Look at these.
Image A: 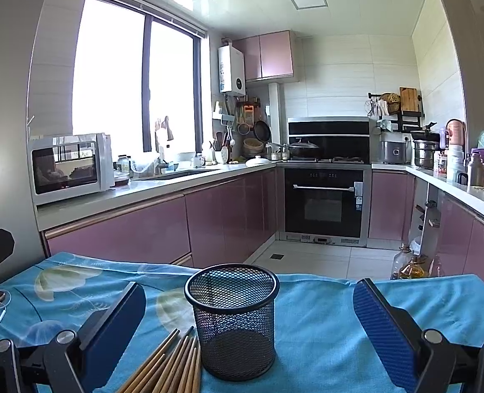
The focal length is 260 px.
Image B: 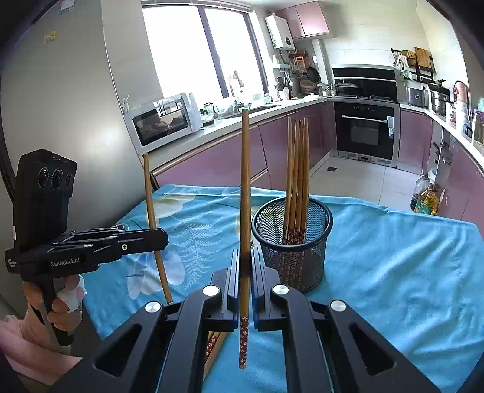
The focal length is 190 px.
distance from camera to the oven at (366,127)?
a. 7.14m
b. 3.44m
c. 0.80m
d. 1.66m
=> d
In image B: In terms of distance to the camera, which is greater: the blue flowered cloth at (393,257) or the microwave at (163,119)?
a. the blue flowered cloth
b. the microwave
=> b
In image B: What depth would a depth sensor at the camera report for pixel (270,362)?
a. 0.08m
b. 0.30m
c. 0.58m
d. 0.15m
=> d
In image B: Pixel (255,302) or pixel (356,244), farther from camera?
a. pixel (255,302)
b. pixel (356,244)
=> b
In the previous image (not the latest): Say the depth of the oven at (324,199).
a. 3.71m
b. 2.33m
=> b
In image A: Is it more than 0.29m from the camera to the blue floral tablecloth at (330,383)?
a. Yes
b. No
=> b
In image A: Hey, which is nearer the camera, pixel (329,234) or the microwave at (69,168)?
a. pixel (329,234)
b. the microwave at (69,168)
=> b
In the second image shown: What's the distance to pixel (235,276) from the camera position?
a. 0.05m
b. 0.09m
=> b
